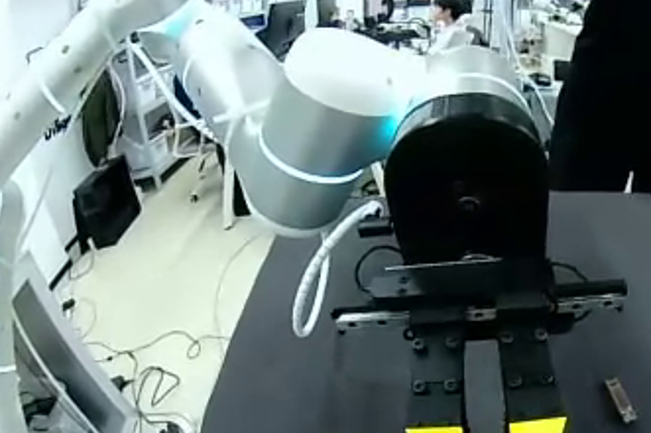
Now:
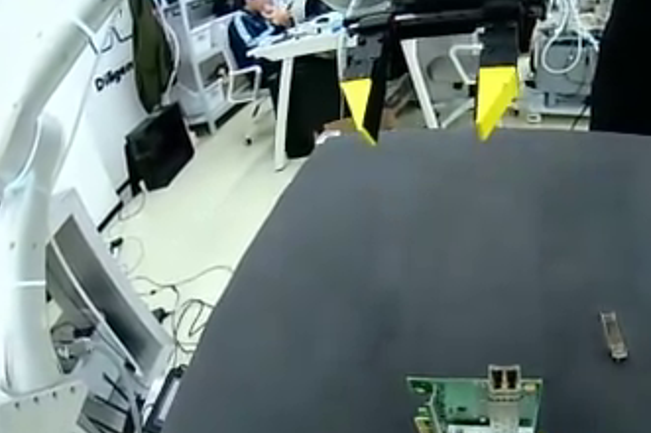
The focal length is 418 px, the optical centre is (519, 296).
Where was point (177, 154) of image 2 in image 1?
[125, 210]
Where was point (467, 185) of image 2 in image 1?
hidden
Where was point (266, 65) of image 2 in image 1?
hidden
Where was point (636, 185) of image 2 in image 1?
[613, 247]
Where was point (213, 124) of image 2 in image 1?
[158, 179]
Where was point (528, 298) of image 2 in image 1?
hidden
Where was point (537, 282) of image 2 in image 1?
hidden
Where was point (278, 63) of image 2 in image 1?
hidden
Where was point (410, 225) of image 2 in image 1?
hidden
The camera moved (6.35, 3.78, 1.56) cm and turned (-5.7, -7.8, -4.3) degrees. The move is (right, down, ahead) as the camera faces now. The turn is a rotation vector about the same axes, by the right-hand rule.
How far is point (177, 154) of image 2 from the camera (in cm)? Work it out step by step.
Same point in image 1: (125, 210)
Lens distortion: too large to triangulate
Estimated depth: about 224.2 cm
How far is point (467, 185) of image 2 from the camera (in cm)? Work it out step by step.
Same point in image 1: hidden, so can't triangulate
Estimated depth: about 55.8 cm
